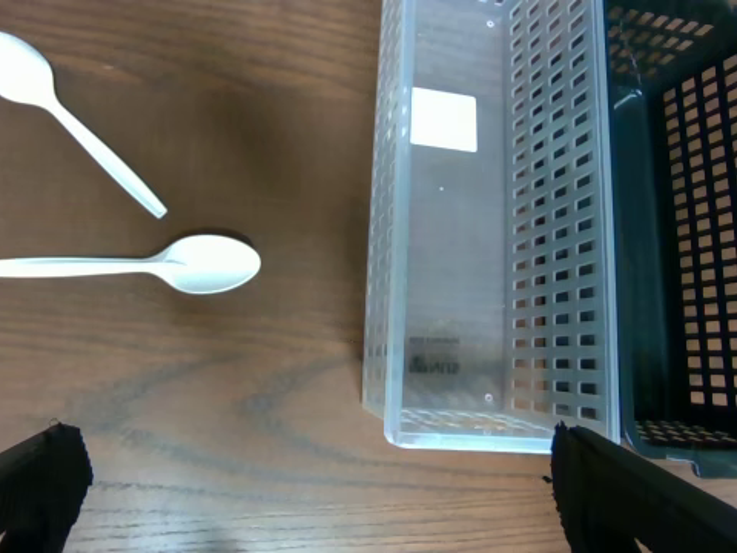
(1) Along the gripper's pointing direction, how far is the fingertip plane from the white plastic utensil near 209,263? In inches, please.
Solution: 8.5 inches.
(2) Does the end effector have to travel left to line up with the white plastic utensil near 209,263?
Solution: Yes.
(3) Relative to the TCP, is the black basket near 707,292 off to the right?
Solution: Yes.
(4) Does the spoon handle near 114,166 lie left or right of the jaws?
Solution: Left.
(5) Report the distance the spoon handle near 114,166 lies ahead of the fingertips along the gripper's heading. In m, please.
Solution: 0.246 meters.
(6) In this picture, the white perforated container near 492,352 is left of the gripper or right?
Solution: Right.
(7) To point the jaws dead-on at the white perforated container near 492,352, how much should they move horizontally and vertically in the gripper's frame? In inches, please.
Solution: Right: 4.9 inches, then down: 5.1 inches.
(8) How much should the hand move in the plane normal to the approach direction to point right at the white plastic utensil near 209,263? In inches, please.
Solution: Left: 2.6 inches, then down: 2.3 inches.
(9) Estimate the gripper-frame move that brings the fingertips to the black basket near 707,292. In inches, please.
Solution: Right: 10.9 inches, then down: 3.6 inches, then forward: 9.3 inches.
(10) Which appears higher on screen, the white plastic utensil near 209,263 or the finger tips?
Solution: The white plastic utensil near 209,263.
